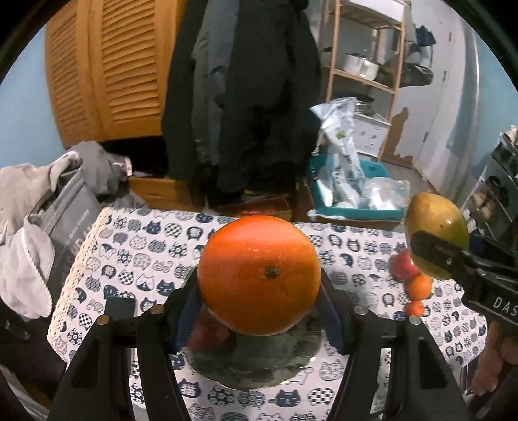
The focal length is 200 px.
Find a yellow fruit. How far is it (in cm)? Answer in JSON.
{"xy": [421, 217], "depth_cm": 11.2}
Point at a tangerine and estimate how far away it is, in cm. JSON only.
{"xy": [259, 266], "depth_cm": 8.2}
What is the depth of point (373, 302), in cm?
33.2
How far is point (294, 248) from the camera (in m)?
0.089
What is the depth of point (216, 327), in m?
0.257
